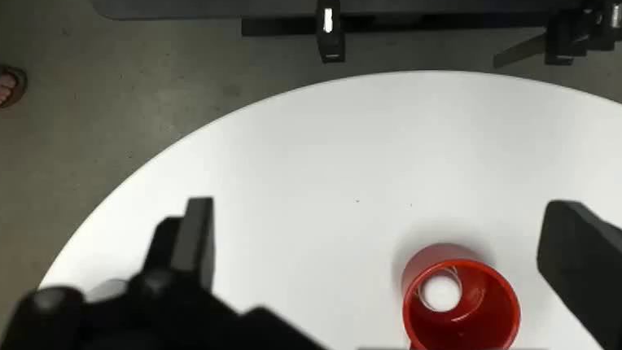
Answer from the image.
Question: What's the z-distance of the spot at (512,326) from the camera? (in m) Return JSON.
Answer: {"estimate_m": 0.48}

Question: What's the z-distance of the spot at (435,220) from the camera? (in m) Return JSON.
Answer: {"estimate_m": 0.58}

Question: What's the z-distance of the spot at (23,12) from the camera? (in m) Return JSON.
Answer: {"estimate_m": 1.32}

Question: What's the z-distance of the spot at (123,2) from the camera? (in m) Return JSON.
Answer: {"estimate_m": 0.52}

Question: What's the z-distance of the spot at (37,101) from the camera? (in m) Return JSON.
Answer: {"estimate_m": 1.34}

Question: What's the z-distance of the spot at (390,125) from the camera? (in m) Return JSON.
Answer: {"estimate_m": 0.57}

